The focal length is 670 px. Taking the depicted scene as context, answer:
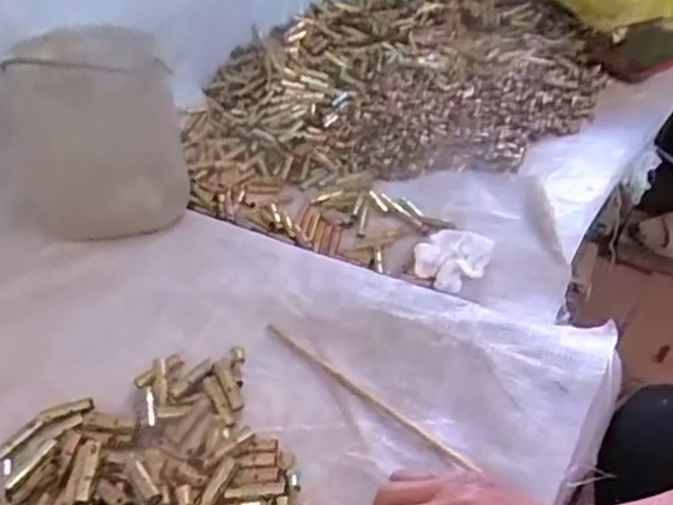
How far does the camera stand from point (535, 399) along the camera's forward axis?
18.80 inches

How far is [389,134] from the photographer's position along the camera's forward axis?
787 millimetres

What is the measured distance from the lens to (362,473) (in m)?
0.455

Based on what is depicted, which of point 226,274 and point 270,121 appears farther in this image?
point 270,121

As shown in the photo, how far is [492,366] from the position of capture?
501mm

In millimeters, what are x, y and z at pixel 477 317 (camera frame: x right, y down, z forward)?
(112, 52, 536)

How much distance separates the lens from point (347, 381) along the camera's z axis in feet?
1.692

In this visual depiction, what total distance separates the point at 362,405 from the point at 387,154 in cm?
36.3

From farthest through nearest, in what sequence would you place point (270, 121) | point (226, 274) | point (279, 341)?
1. point (270, 121)
2. point (226, 274)
3. point (279, 341)

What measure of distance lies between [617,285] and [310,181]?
33.00 inches

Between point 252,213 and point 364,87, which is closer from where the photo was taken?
point 252,213

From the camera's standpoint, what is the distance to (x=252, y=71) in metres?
0.888

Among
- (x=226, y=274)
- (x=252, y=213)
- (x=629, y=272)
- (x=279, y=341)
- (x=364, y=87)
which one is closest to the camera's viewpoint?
(x=279, y=341)

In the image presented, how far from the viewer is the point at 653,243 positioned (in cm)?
133.2

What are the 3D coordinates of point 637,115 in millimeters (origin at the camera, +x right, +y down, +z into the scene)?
(460, -209, 1025)

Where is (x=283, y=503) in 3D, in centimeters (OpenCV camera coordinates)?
(-3.5, 16.3, 43.5)

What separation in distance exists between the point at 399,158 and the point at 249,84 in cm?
24.7

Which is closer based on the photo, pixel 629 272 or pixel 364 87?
pixel 364 87

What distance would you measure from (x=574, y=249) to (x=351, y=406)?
0.943 feet

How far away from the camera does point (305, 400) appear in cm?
50.8

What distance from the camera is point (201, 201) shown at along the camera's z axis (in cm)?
74.3

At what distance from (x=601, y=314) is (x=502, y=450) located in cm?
99.3

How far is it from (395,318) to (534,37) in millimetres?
696
